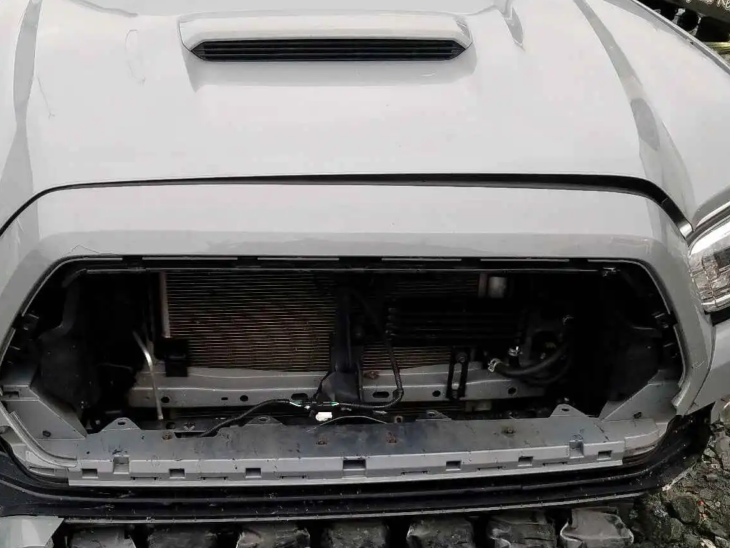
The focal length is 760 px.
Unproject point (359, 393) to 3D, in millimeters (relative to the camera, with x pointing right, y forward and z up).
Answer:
(-14, 1785, -281)

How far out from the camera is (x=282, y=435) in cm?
161

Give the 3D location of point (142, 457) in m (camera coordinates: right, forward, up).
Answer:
(-0.45, 1.52, -0.37)

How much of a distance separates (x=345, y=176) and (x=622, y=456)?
0.88 metres

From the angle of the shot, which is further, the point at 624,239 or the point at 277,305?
the point at 277,305

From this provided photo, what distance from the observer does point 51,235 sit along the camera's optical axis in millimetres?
1319

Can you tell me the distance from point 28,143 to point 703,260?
135 cm

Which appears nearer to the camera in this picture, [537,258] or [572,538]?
[537,258]

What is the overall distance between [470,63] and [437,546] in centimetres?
107

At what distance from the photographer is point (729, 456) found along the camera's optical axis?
265 cm

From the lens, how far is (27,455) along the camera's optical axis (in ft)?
4.89

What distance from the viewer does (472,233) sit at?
1.39 m

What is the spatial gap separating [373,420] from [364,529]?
0.78 feet

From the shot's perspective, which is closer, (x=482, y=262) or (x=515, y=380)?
(x=482, y=262)

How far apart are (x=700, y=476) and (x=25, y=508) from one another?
6.81ft

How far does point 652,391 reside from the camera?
1.71 meters

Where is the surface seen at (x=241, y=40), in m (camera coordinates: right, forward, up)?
(-0.27, 1.68, 0.51)

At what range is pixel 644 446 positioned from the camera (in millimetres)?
1697

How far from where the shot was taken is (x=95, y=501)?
1540 millimetres

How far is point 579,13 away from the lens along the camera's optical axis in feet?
6.76

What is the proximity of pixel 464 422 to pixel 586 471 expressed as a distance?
0.29m
